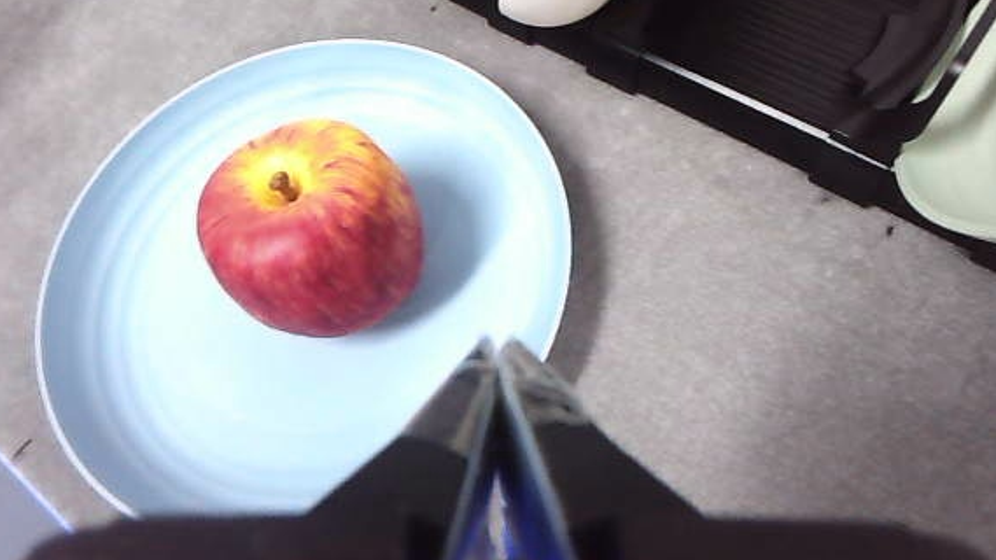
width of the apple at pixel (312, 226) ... 6.8 centimeters.
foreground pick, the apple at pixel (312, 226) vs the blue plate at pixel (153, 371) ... The apple.
